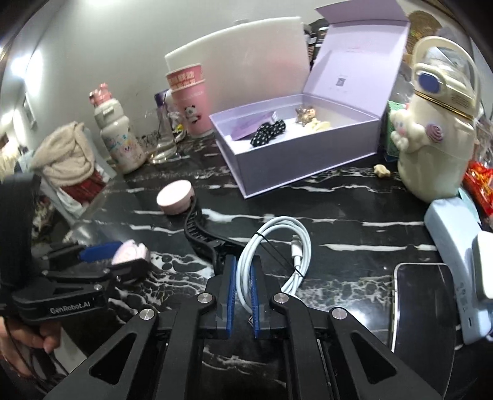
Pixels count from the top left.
width check, the round pink compact @ (173, 200) vs 8.9 centimeters: is it wider Nope
Does the pink paper cup @ (190, 100) or the round pink compact @ (173, 200) sit farther from the camera? The more distant is the pink paper cup.
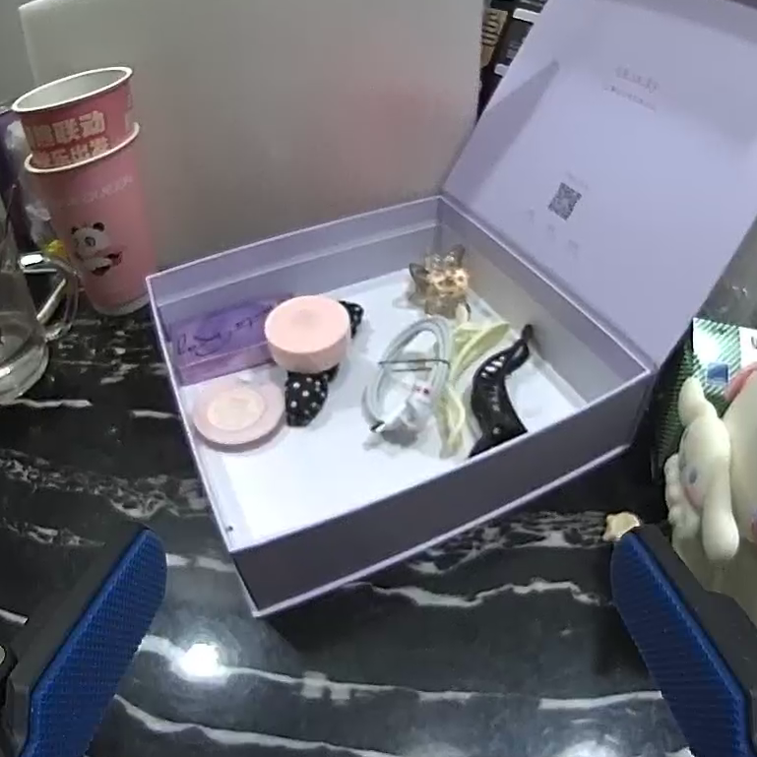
width check, the pink compact @ (305, 330) vs 2 centimeters: is it wider Yep
